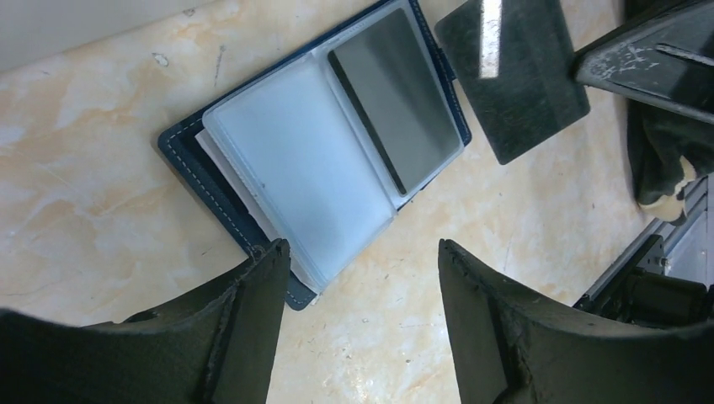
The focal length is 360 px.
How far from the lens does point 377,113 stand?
18.9cm

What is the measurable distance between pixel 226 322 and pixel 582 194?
364 mm

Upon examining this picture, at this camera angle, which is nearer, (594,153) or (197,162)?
(197,162)

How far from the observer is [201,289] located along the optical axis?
0.306 ft

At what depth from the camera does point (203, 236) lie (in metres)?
0.157

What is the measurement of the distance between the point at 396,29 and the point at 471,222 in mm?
141

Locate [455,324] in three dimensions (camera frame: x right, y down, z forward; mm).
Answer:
(31, 41, 122)

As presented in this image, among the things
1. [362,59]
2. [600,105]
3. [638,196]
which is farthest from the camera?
[638,196]

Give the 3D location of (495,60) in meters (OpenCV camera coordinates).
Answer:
(0.061, -0.066, 0.168)

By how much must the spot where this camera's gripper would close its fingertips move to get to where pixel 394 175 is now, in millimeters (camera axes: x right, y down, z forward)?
(17, -34, 51)

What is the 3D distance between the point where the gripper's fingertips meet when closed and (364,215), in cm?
4.1

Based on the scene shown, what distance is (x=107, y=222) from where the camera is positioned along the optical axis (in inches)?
5.40

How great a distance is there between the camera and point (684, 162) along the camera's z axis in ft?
1.229

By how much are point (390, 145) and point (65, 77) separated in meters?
0.138

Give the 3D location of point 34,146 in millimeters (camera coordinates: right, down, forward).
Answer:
(-113, -19, 123)

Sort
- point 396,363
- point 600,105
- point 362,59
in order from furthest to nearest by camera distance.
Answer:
point 600,105 → point 396,363 → point 362,59

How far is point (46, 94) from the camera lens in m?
0.124

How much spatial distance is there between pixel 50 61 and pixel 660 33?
247 mm

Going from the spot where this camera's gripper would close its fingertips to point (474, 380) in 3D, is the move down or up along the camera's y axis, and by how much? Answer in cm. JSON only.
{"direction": "down", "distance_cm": 3.1}

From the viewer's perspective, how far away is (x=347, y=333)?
0.678 ft

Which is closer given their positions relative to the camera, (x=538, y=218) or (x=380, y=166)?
(x=380, y=166)

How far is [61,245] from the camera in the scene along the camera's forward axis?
0.130 meters

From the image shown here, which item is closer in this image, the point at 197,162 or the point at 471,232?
the point at 197,162

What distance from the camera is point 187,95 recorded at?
14.8cm

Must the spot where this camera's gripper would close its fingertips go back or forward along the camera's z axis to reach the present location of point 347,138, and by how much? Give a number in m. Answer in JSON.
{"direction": "forward", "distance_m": 0.030}

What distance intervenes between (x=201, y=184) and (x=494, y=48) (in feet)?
0.464

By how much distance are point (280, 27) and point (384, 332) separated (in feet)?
0.583
